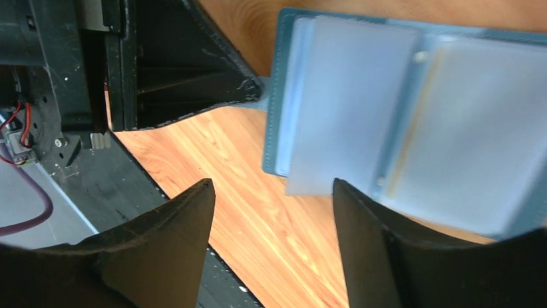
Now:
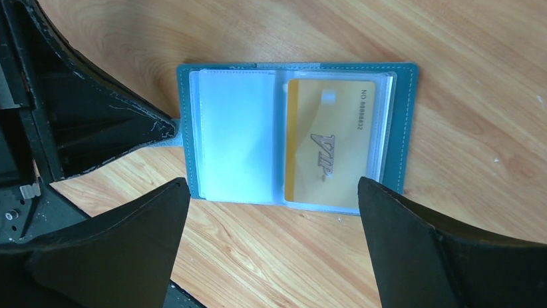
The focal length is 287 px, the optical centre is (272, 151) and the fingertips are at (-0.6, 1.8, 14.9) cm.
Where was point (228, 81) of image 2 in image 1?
[350, 37]
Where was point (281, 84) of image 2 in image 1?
[415, 51]
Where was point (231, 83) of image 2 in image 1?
[353, 40]
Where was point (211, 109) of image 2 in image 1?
[316, 71]
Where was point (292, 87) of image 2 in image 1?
[433, 57]
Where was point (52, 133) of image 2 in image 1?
[137, 72]
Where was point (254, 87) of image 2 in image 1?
[381, 51]
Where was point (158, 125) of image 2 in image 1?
[246, 84]
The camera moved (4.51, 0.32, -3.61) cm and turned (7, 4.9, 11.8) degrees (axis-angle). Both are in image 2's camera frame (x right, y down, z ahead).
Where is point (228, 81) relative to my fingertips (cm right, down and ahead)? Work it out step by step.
Same point in image 1: (350, 37)
Lens distortion: small
Without the rotation = (350, 37) rotated by (-7, -4.9, -11.8) degrees = (302, 67)
Disparity in x = 302 - 228 = 74 px
Pixels from centre = 302 - 272 = 30 px
Depth = (focal length * move right - pixels from centre * move ahead) / disparity = (287 * 4.51 - 30 * (-3.61)) / 74 = (1294.37 - (-108.3)) / 74 = 1402.67 / 74 = 19.0 cm
Right of the camera = (x - centre x) * depth / focal length = (228 - 272) * 19.0 / 287 = -2.9 cm
Down from the camera = (y - centre y) * depth / focal length = (81 - 151) * 19.0 / 287 = -4.6 cm
Offset = (right, down, depth) - fingertips = (-2.9, -4.6, 19.0) - (-0.6, 1.8, 14.9) = (-2.3, -6.4, 4.1) cm
Would closing now pinch that exact spot? no
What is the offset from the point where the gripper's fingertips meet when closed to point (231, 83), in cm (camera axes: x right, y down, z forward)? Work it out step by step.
Same point in image 1: (353, 40)
Lens distortion: small
Without the rotation = (353, 40) rotated by (-7, -4.9, -11.8) degrees = (305, 69)
Disparity in x = 305 - 231 = 74 px
Pixels from centre = 305 - 272 = 33 px
Depth = (focal length * move right - pixels from centre * move ahead) / disparity = (287 * 4.51 - 33 * (-3.61)) / 74 = (1294.37 - (-119.13)) / 74 = 1413.5 / 74 = 19.1 cm
Right of the camera = (x - centre x) * depth / focal length = (231 - 272) * 19.1 / 287 = -2.7 cm
Down from the camera = (y - centre y) * depth / focal length = (83 - 151) * 19.1 / 287 = -4.5 cm
Offset = (right, down, depth) - fingertips = (-2.7, -4.5, 19.1) - (-0.6, 1.8, 14.9) = (-2.1, -6.3, 4.2) cm
Would closing now pinch that exact spot? no
